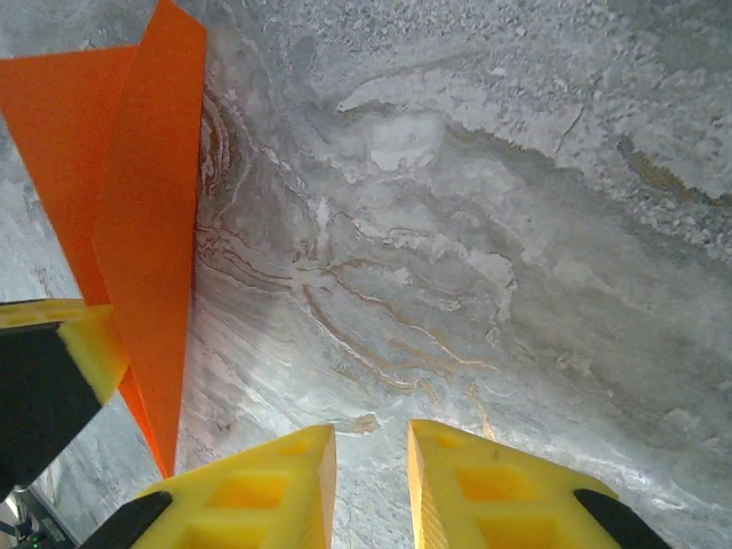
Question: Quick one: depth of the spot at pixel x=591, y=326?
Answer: 100mm

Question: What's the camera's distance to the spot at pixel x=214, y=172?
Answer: 183mm

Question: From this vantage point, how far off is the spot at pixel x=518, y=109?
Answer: 104mm

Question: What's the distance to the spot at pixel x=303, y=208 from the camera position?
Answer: 153mm

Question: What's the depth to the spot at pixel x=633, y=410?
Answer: 96mm

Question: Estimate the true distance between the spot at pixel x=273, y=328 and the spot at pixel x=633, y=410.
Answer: 120mm

